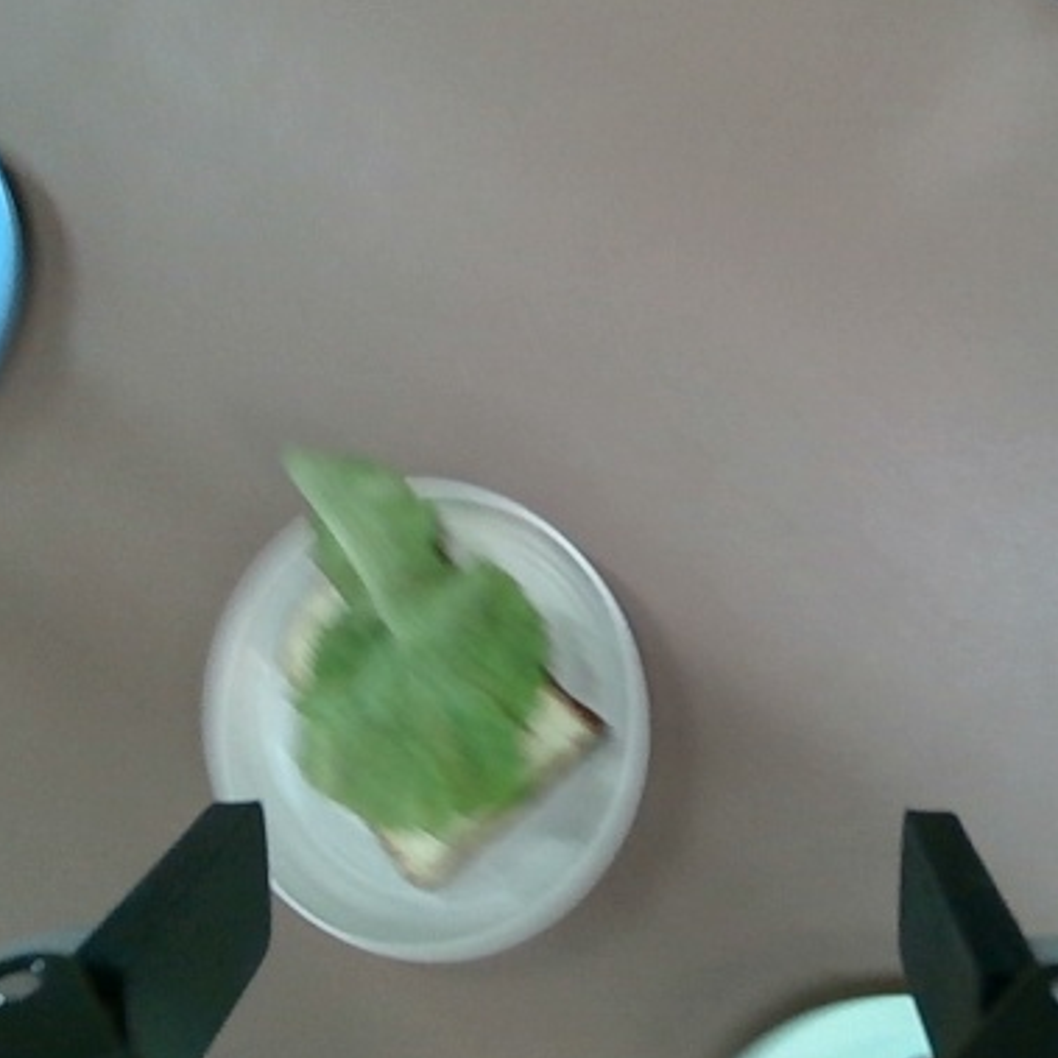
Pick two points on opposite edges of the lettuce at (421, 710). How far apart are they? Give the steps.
Physical size ~ 14.5 cm
Edges: (413, 493), (426, 828)
Size in pixels = sqrt((426 - 413)**2 + (828 - 493)**2) = 335 px
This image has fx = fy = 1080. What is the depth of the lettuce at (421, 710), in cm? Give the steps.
Depth = focal length * physical size / size in pixels = 1080 * 14.5 / 335 = 46.7 cm
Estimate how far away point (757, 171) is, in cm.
49.9
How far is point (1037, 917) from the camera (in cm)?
42.8
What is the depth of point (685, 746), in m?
0.47
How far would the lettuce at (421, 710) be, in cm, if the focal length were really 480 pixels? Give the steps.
Depth = focal length * physical size / size in pixels = 480 * 14.5 / 335 = 20.8 cm
